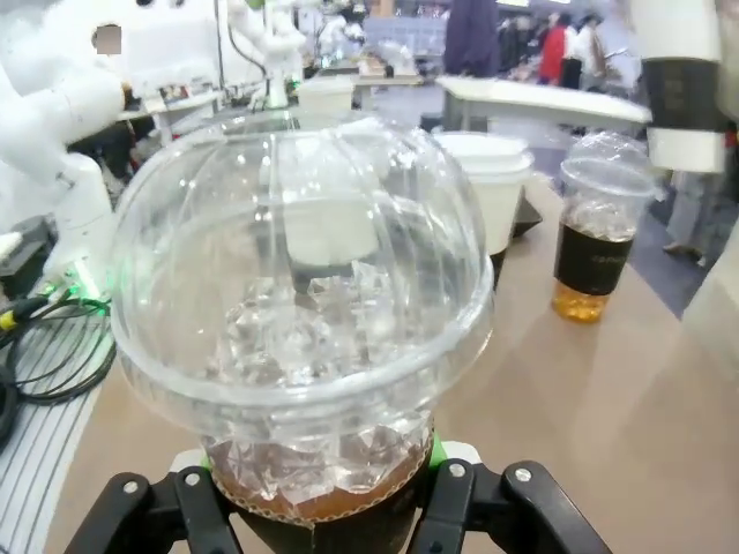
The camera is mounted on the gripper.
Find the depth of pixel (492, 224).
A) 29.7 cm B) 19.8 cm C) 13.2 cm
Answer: A
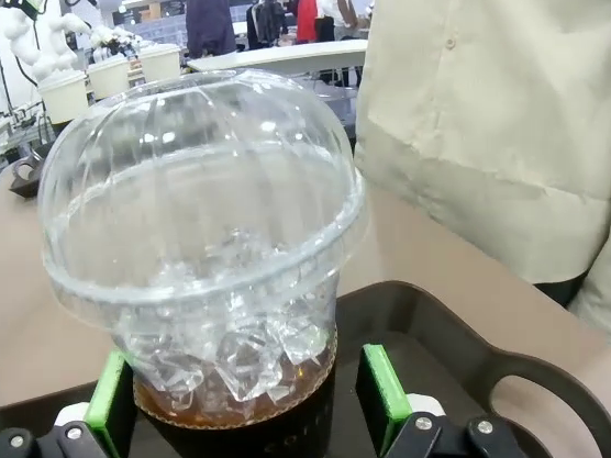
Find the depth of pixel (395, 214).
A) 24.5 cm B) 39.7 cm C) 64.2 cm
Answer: B
